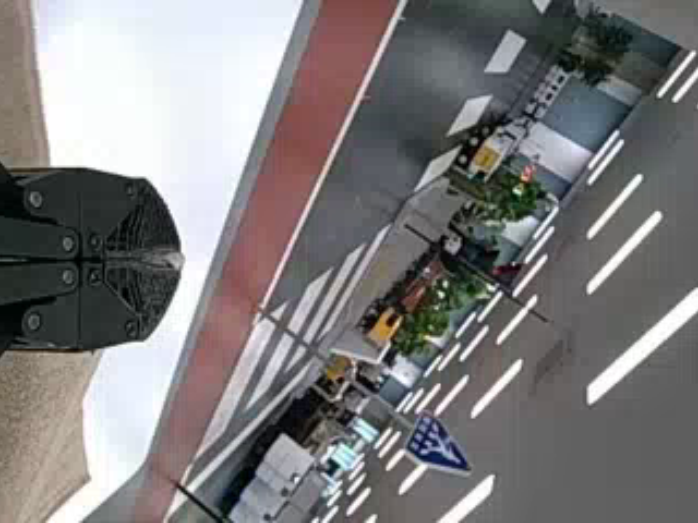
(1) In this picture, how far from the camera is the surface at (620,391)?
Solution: Maybe 377cm.
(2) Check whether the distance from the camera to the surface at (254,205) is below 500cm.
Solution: Yes
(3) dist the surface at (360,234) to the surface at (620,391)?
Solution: Close to 301cm.
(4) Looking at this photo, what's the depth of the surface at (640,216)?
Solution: It's 624cm away.
